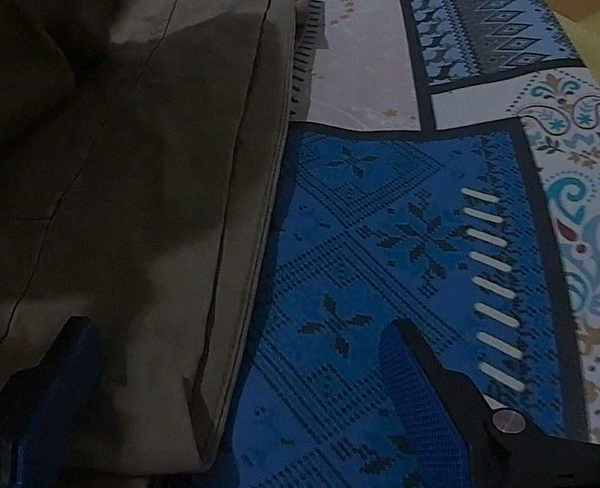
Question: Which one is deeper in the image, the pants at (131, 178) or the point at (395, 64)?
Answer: The point at (395, 64)

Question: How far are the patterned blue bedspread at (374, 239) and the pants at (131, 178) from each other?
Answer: Roughly 9 centimeters

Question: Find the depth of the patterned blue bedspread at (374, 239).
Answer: Roughly 16 centimeters

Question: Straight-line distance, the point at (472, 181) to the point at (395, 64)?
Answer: Roughly 10 centimeters

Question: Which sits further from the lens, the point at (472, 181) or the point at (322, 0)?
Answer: The point at (322, 0)

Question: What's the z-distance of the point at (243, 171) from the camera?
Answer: Roughly 16 centimeters

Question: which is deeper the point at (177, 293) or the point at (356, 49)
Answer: The point at (356, 49)

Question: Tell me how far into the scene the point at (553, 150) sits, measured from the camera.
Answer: Roughly 17 centimeters

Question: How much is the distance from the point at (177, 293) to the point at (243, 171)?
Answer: Roughly 5 centimeters

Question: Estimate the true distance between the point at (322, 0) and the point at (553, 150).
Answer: Roughly 22 centimeters

